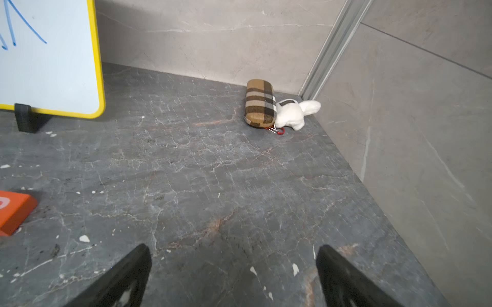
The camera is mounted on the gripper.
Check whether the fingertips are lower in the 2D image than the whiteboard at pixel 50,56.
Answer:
Yes.
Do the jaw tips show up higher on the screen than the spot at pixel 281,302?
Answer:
Yes.
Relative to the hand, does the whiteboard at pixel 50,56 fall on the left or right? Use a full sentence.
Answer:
With respect to the fingers, the whiteboard at pixel 50,56 is located on the left.
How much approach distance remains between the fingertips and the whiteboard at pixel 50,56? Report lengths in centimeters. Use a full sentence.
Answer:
The along-axis distance from the fingertips to the whiteboard at pixel 50,56 works out to 15.7 cm.
